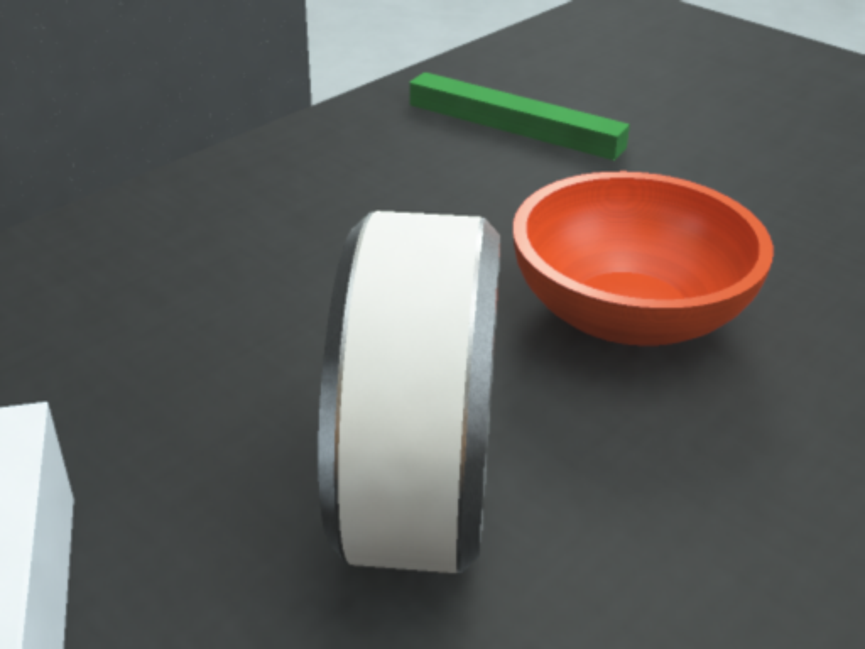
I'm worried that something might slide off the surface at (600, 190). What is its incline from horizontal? 83 degrees
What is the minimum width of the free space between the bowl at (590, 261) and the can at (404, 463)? 3.3 cm
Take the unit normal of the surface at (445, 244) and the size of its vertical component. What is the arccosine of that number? 0 degrees
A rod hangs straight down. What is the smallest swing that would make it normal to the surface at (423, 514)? 87 degrees
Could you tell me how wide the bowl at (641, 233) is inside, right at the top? 7.4 cm
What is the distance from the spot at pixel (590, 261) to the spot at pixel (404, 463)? 17.0 cm
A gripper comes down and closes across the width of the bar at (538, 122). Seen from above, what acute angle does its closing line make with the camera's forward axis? 31 degrees
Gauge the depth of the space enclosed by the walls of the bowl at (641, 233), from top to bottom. 2.7 cm
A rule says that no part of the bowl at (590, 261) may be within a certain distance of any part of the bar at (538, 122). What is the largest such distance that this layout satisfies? 7.2 cm
